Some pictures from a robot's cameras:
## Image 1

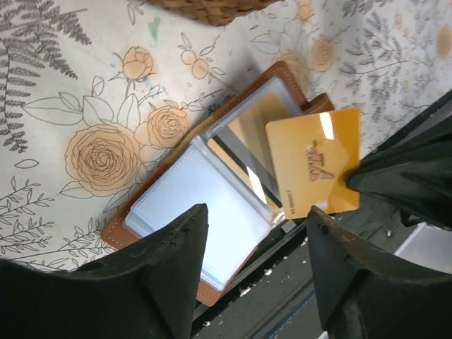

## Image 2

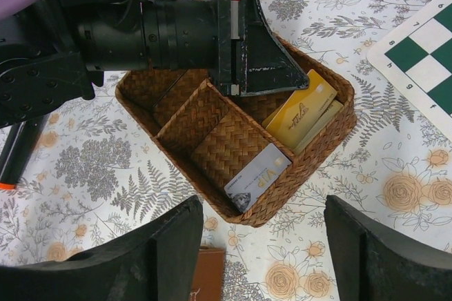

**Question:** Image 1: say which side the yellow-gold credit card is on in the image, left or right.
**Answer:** Right

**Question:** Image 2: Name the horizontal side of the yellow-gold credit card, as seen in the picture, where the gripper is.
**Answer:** Left

